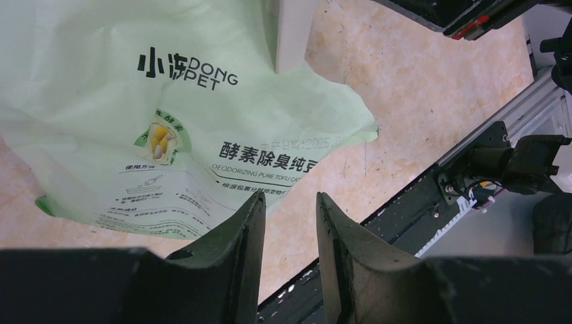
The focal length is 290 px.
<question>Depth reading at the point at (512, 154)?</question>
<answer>455 millimetres</answer>
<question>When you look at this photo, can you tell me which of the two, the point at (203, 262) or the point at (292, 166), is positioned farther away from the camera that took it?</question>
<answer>The point at (292, 166)</answer>
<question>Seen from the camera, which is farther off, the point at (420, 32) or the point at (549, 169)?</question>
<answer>The point at (420, 32)</answer>
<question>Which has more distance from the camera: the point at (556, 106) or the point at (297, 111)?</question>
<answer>The point at (556, 106)</answer>
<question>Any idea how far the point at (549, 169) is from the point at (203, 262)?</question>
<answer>511 millimetres</answer>
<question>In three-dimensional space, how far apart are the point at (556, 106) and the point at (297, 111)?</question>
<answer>729 millimetres</answer>
